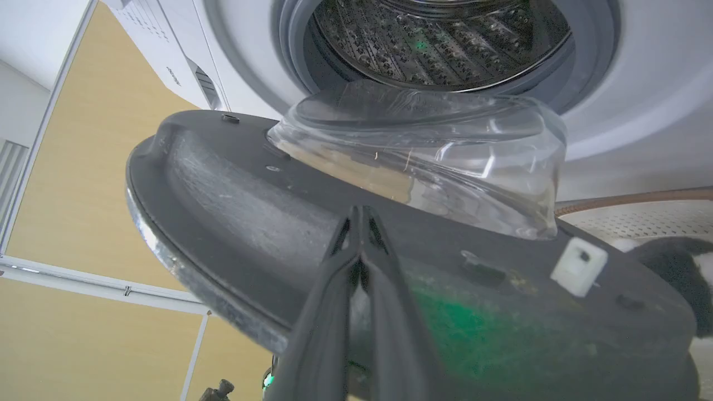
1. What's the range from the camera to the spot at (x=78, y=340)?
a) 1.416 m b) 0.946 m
b
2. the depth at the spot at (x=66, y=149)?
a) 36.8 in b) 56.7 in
a
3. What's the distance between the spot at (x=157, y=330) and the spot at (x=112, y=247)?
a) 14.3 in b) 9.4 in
a
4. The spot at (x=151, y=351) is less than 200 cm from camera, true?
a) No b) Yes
b
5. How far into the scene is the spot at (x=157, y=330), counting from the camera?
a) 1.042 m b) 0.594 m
a
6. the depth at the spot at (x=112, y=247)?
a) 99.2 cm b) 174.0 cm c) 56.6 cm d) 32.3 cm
a
